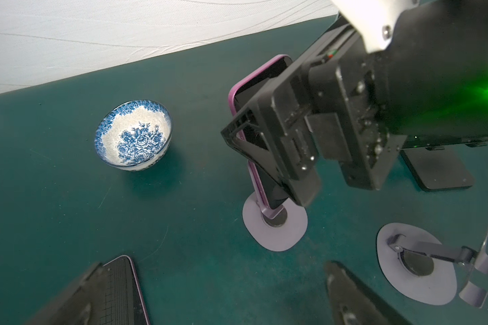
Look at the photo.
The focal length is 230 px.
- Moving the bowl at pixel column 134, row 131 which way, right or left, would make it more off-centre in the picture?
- Left
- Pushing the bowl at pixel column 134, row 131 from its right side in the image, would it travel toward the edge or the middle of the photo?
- The edge
